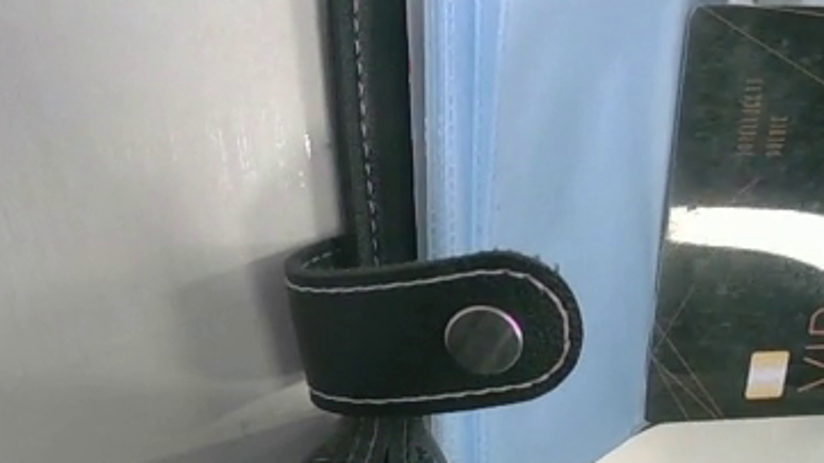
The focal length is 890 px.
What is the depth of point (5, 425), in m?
0.112
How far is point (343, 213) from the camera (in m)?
0.133
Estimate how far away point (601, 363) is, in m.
0.163
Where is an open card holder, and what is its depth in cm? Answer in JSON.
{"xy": [368, 26], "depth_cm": 11.8}
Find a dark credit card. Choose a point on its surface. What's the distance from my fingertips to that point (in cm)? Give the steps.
Where the fingertips would meet: at (378, 417), depth ≈ 15.0 cm
Dark credit card: at (800, 183), depth ≈ 16.5 cm
Forward = object depth - fingertip depth = 16.5 - 15.0 = 1.5 cm
Right of the fingertips ≈ 7.8 cm
Down from the fingertips ≈ -4.2 cm
Straight-line distance = √(forward² + right² + down²) = √(1.5² + 7.8² + (-4.2)²) = 9.0 cm
